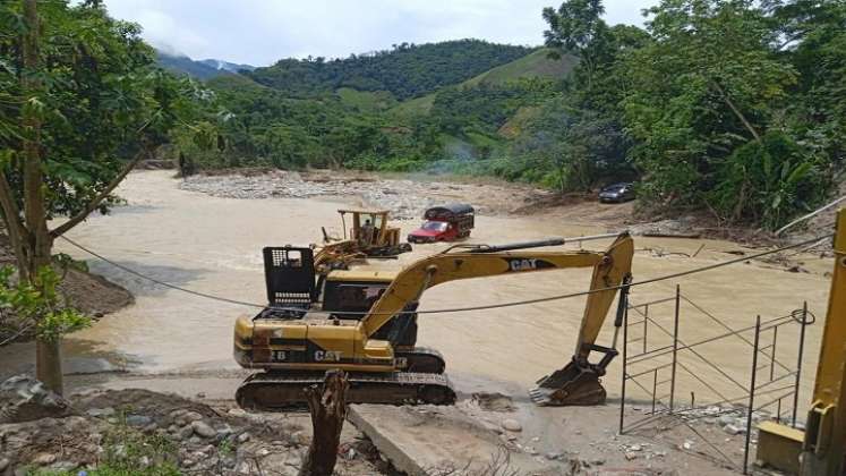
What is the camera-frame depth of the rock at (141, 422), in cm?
712.9
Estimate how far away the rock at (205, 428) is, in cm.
700.0
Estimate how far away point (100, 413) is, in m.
7.424
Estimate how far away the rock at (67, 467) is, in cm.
530.5
